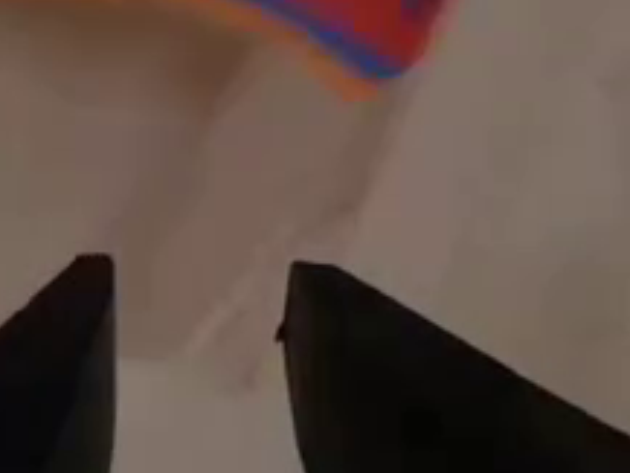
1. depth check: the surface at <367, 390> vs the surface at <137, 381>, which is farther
surface at <137, 381>
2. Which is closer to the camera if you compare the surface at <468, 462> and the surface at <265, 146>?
surface at <468, 462>
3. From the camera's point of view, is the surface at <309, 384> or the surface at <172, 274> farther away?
surface at <172, 274>
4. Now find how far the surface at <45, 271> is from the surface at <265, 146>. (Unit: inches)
2.4
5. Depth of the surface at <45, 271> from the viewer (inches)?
8.2
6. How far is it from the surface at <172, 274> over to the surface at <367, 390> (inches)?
5.7
